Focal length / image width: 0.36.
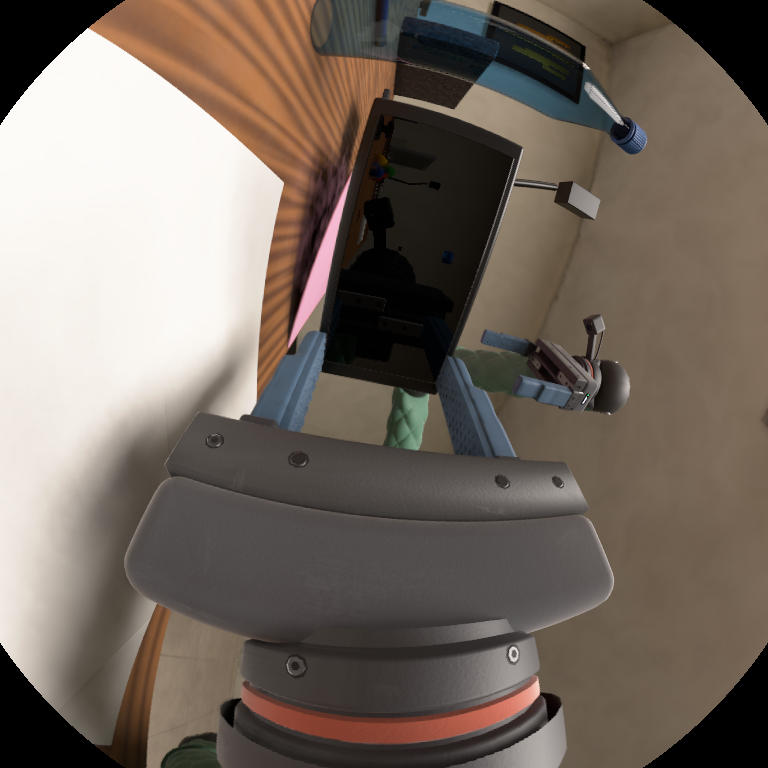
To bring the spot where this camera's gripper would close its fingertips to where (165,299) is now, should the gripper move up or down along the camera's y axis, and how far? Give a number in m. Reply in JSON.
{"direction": "up", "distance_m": 0.019}

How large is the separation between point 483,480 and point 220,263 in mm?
145

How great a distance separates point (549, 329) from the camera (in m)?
2.88

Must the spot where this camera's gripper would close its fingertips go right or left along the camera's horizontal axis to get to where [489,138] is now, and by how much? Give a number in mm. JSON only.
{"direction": "right", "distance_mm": 49}

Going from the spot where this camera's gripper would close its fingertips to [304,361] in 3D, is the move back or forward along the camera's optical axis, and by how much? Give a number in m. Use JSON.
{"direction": "back", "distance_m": 0.038}

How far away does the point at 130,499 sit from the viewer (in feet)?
0.22

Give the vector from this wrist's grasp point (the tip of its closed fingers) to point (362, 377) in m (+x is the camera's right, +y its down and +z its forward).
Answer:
(-0.012, 0.010, 0.006)

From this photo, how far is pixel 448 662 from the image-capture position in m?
0.02

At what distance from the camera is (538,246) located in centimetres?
249.0

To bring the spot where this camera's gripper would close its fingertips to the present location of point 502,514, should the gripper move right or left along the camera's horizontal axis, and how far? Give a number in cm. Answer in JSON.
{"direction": "right", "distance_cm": 2.7}

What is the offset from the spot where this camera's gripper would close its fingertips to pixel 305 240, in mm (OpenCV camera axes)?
(-88, -147, 123)

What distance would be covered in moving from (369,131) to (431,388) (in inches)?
5.57

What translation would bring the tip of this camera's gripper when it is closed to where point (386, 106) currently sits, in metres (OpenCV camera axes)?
(0.001, -0.110, -0.072)

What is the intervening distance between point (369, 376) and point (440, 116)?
14.3 centimetres

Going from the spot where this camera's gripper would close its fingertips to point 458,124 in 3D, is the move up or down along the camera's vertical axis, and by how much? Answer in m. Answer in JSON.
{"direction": "up", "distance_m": 0.104}

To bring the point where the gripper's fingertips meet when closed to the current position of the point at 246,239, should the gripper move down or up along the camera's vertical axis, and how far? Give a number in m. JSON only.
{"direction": "up", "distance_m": 0.071}

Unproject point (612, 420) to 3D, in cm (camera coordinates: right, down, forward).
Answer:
(193.9, 31.0, 180.0)

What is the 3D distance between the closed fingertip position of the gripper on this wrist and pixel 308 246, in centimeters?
22.6

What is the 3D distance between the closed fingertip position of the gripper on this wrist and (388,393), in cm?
344.0

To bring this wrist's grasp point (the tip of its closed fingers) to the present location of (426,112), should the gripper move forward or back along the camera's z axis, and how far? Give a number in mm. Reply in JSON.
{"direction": "back", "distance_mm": 70}
